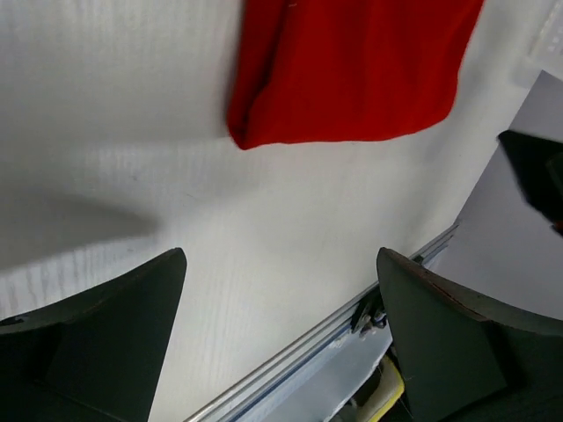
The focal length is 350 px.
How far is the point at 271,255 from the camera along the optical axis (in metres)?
0.235

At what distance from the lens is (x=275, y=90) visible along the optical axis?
0.133 m

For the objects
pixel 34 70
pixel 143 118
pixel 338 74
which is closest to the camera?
pixel 34 70

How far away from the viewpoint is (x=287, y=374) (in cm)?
40.8

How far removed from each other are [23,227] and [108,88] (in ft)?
0.171

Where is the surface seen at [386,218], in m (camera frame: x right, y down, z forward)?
(0.122, -0.001, 0.368)

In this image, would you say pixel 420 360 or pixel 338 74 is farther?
pixel 338 74

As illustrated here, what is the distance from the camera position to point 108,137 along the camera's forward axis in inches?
4.54

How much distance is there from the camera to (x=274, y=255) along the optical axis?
0.238 meters

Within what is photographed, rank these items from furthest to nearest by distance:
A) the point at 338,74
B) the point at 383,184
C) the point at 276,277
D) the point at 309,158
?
the point at 383,184
the point at 276,277
the point at 309,158
the point at 338,74

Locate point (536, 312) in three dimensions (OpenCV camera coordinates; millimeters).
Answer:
(538, 188, 681)

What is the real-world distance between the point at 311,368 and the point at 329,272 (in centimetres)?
20.0

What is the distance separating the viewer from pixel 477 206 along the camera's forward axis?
0.707 metres

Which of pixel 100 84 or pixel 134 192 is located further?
pixel 134 192

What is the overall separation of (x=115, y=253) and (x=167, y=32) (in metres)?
0.087

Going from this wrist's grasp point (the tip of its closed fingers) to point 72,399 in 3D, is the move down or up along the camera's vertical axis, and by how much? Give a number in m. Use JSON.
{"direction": "down", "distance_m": 0.021}

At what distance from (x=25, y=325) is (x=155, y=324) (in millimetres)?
47

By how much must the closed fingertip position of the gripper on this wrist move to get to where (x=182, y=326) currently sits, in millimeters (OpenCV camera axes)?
(-52, 46, 56)

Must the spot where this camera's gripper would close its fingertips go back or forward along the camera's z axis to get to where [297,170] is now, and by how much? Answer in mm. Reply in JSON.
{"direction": "forward", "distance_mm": 54}

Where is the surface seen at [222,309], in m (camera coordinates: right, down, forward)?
(-0.033, 0.059, 0.227)

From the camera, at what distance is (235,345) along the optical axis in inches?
10.67

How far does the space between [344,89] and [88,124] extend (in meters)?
0.103

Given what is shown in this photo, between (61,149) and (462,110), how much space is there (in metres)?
0.383

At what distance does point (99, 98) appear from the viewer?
10.7 cm

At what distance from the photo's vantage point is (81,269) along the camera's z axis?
135 mm

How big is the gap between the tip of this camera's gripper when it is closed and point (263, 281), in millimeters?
101

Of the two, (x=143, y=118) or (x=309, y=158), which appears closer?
(x=143, y=118)
